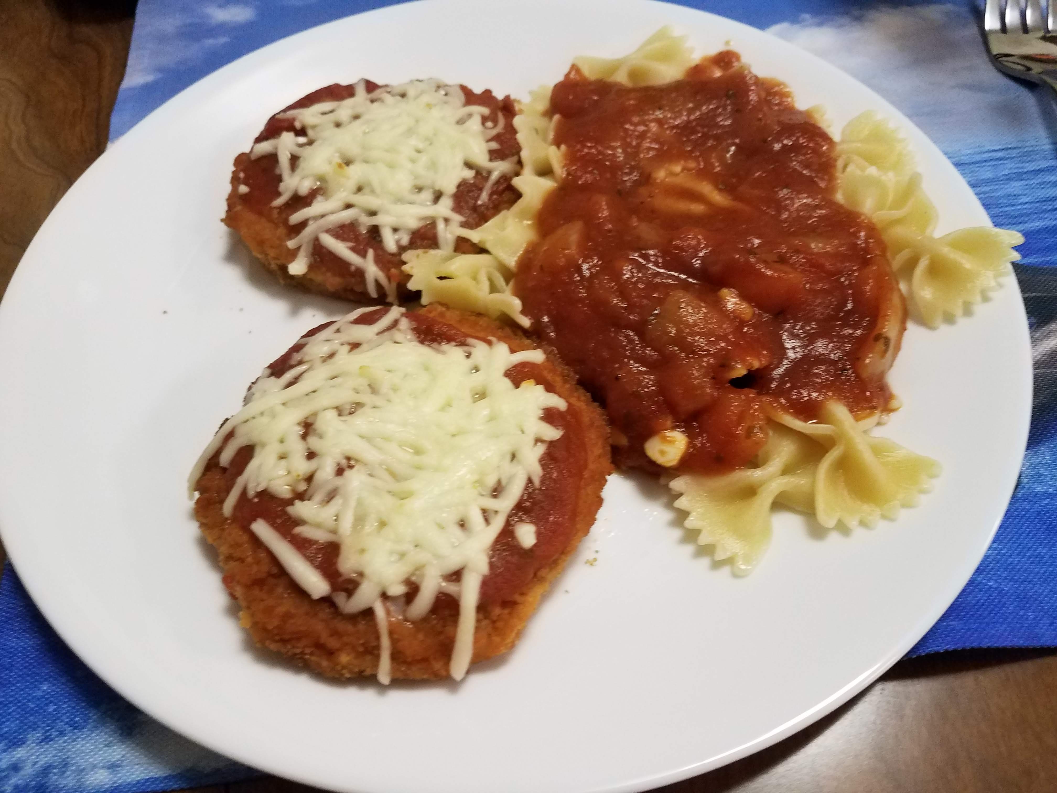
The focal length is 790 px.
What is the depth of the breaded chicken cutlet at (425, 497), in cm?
18.4
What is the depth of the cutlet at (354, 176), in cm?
24.0
